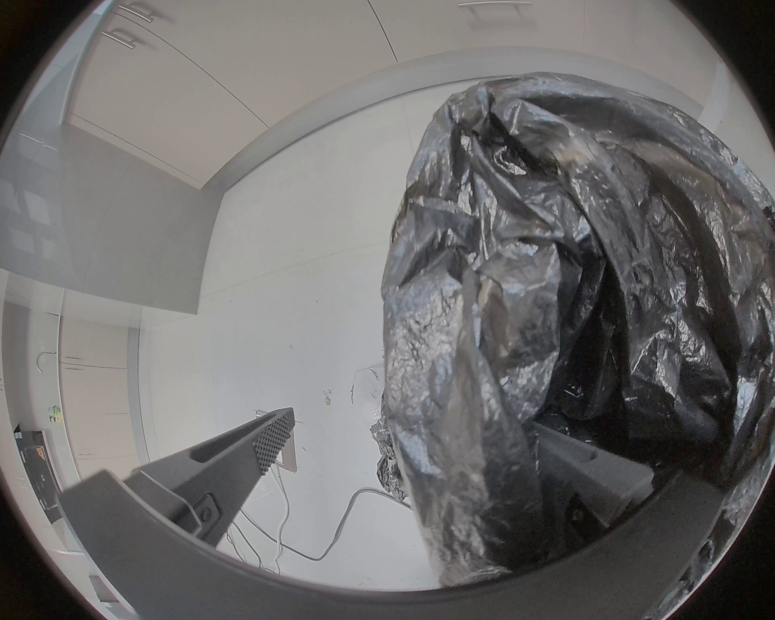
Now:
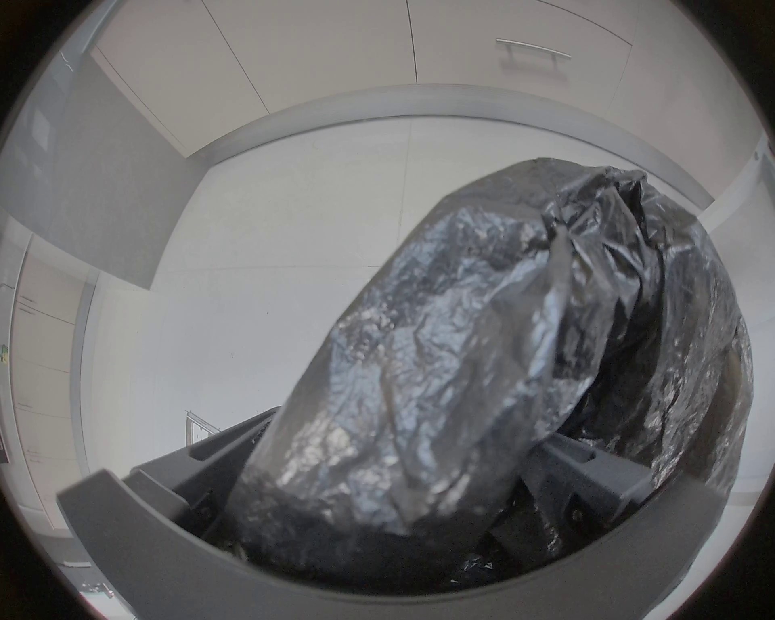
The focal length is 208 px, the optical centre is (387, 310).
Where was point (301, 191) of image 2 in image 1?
[320, 188]
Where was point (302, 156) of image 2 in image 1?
[311, 158]
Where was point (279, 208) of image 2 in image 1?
[303, 208]
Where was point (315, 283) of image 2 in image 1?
[355, 263]
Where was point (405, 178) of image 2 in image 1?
[413, 152]
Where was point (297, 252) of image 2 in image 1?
[332, 241]
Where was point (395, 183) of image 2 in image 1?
[405, 158]
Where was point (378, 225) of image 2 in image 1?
[399, 199]
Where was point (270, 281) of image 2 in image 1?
[313, 272]
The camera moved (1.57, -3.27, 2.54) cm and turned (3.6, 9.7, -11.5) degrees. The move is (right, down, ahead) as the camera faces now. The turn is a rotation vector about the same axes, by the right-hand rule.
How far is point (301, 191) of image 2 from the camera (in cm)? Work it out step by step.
Same point in image 1: (320, 188)
Lens distortion: too large to triangulate
Estimated depth ≈ 40.0 cm
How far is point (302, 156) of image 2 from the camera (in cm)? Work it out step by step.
Same point in image 1: (311, 158)
Lens distortion: too large to triangulate
Estimated depth ≈ 44.1 cm
